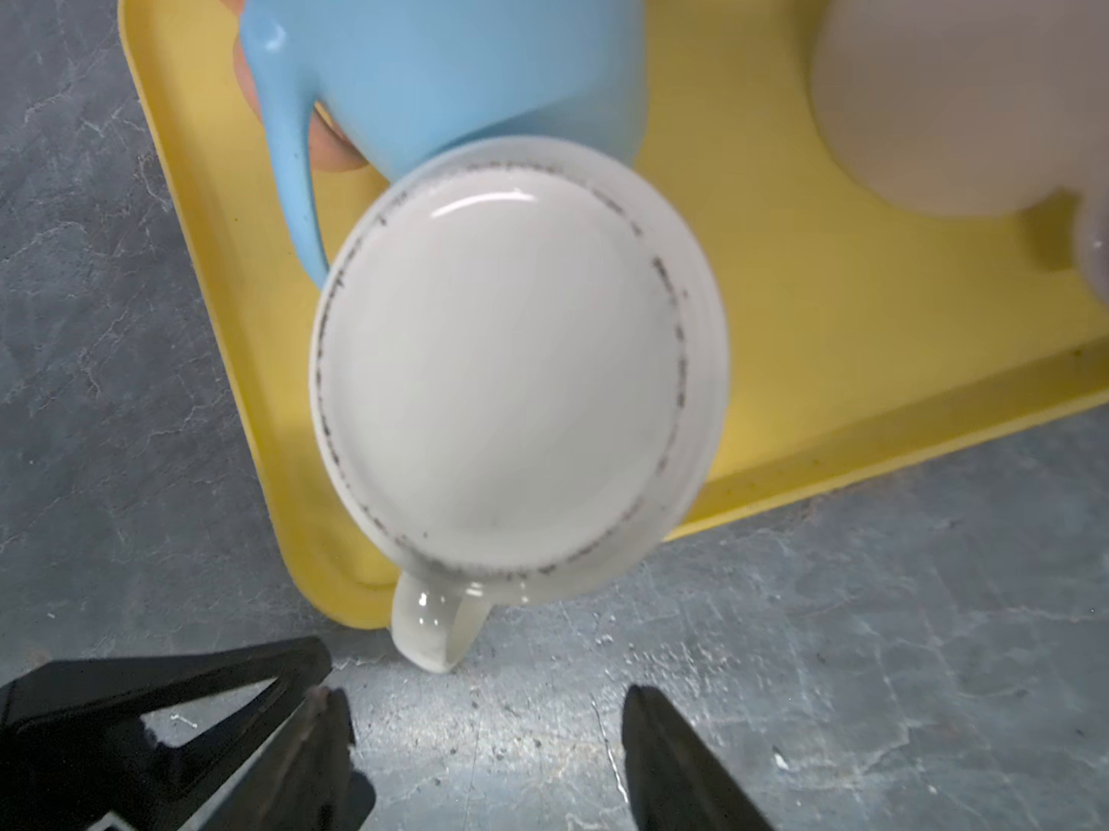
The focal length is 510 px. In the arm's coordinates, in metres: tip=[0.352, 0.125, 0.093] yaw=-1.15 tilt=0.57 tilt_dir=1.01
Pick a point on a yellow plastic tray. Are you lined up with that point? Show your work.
Yellow plastic tray: pixel (922, 335)
Where the gripper would land: (560, 578)
Error right in the image ≈ 0.099 m
Error up in the image ≈ 0.071 m
Image right, in the arm's axes = (cos(yaw), sin(yaw)) = (cos(-1.15), sin(-1.15)) = (0.408, -0.913)
Image up, in the arm's axes = (-sin(yaw), cos(yaw)) = (0.913, 0.408)
Move = error right · image right + error up · image up = 0.099 · (0.408, -0.913) + 0.071 · (0.913, 0.408) = (0.105, -0.061) m
Target = tip + move = (0.352, 0.125) + (0.105, -0.061) = (0.457, 0.064) m
Distance to move = √(0.105² + (-0.061)²) = 0.121 m
Lined up (within 0.02 m)? 0.121 ≥ 0.02, so no
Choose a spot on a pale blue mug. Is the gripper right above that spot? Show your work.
Pale blue mug: pixel (437, 55)
Where the gripper would land: (560, 578)
Error right in the image ≈ -0.004 m
Error up in the image ≈ 0.109 m
Image right, in the arm's axes = (cos(yaw), sin(yaw)) = (cos(-1.15), sin(-1.15)) = (0.408, -0.913)
Image up, in the arm's axes = (-sin(yaw), cos(yaw)) = (0.913, 0.408)
Move = error right · image right + error up · image up = -0.004 · (0.408, -0.913) + 0.109 · (0.913, 0.408) = (0.098, 0.048) m
Target = tip + move = (0.352, 0.125) + (0.098, 0.048) = (0.450, 0.173) m
Distance to move = √(0.098² + 0.048²) = 0.109 m
Lined up (within 0.02 m)? 0.109 ≥ 0.02, so no
